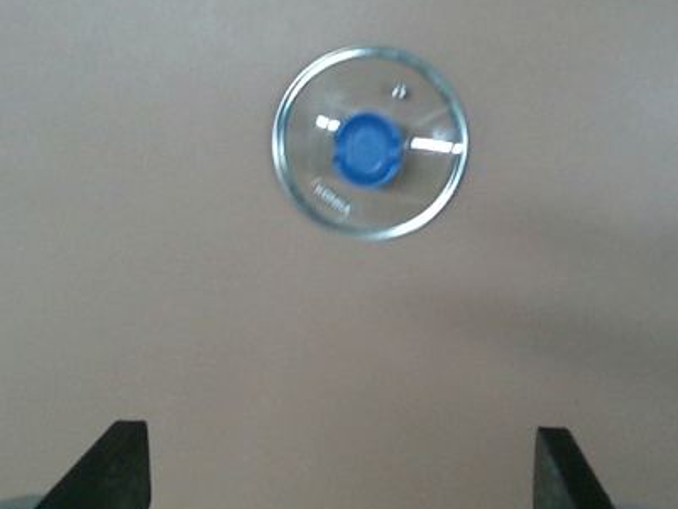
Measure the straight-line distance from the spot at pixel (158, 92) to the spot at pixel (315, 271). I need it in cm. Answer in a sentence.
Taking depth into account, the spot at pixel (158, 92) and the spot at pixel (315, 271) are 21.5 centimeters apart.
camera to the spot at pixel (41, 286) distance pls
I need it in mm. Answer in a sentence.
The spot at pixel (41, 286) appears at a camera distance of 643 millimeters.
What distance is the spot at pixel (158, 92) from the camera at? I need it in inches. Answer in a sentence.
The distance between the lens and the spot at pixel (158, 92) is 23.2 inches.
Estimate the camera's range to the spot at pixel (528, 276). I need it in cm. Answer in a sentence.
The spot at pixel (528, 276) lies at roughly 59.7 centimeters from the camera.
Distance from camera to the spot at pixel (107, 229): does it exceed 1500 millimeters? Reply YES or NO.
NO.
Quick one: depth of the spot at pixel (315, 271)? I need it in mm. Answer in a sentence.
The spot at pixel (315, 271) has a depth from the camera of 615 millimeters.
